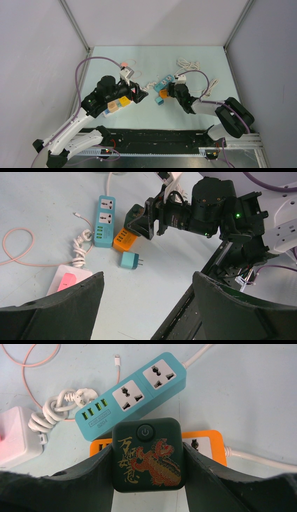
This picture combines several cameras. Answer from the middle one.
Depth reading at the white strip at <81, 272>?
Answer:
around 0.356 meters
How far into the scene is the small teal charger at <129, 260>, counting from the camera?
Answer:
around 0.407 meters
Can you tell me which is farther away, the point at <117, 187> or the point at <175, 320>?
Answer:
the point at <117, 187>
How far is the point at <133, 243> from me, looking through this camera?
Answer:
around 0.419 meters
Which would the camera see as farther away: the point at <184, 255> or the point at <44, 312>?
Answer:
the point at <184, 255>
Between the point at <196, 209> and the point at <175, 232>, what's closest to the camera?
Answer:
the point at <196, 209>
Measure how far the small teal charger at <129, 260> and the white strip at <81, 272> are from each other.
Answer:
around 0.123 meters
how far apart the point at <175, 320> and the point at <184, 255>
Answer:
around 0.204 meters
